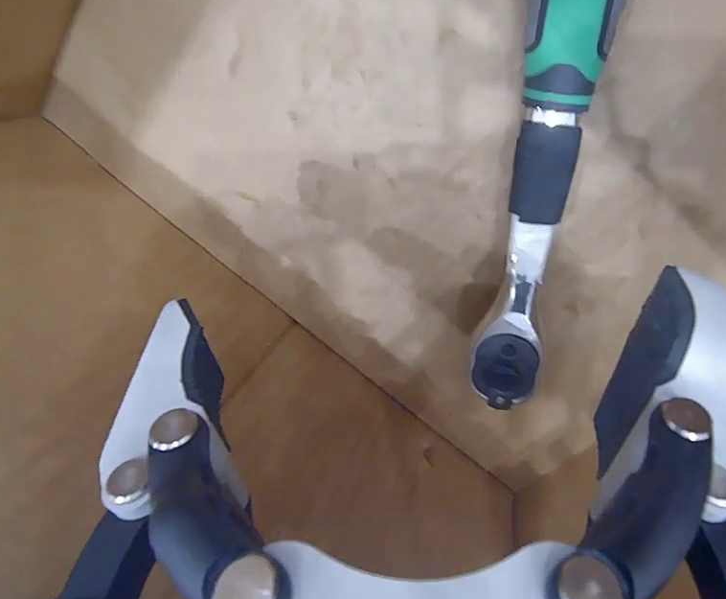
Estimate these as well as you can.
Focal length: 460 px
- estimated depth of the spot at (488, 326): 18.0 cm
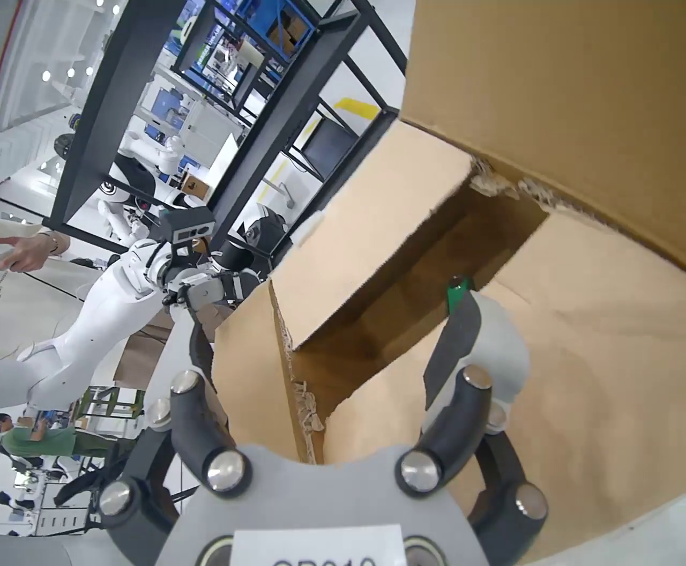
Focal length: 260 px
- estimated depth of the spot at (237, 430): 25.0 cm
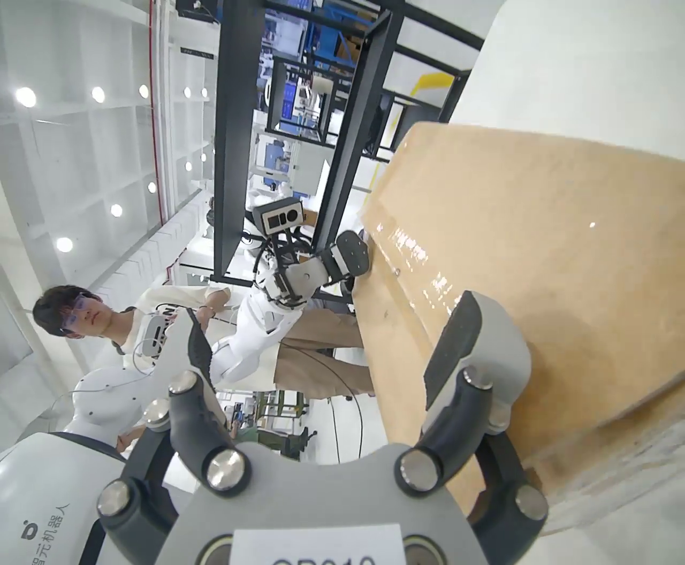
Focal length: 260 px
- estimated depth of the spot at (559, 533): 21.2 cm
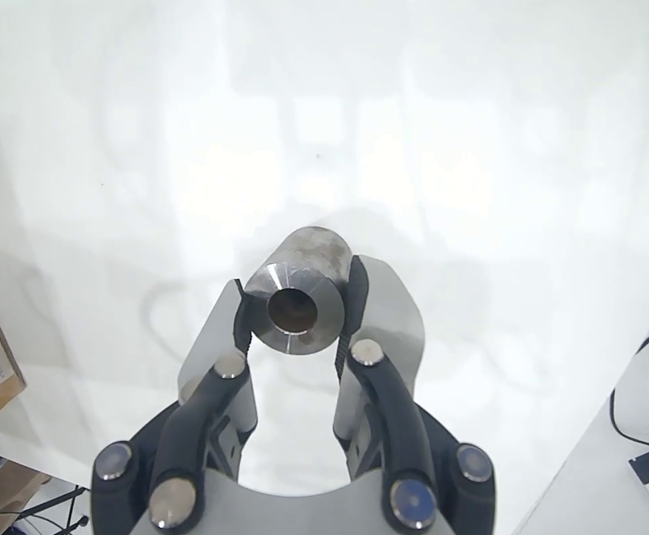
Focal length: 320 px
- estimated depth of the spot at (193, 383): 8.3 cm
